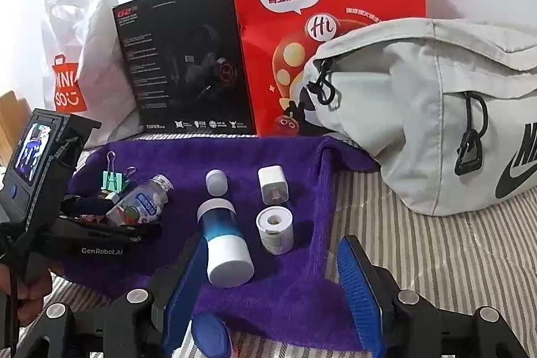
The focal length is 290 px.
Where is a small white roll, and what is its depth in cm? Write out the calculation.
Position in the image: (273, 220)
Edges: (273, 206), (276, 254)
Size in the image = √((276 − 273)² + (254 − 206)²) = 48 px
Physical size ≈ 4.1 cm
Distance = focal length × physical size / size in the image = 290 × 4.1 / 48 = 24.8 cm
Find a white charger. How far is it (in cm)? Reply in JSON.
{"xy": [273, 182], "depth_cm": 27.9}
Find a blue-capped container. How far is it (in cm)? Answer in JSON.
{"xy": [211, 335], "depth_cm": 15.5}
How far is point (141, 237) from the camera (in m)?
0.244
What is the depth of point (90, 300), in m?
0.212
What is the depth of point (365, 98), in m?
0.248
